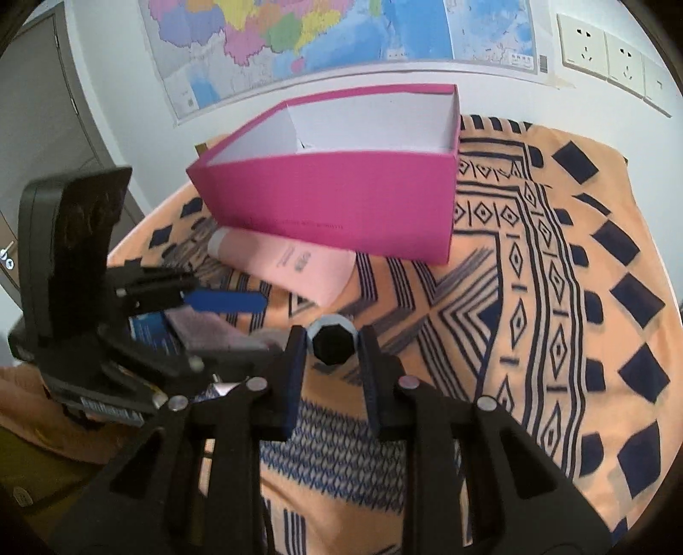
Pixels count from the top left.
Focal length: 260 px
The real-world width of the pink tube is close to 49 millimetres.
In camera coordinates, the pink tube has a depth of 234 millimetres.
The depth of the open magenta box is 208 millimetres.
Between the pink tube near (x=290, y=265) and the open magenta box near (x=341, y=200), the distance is 73 millimetres.
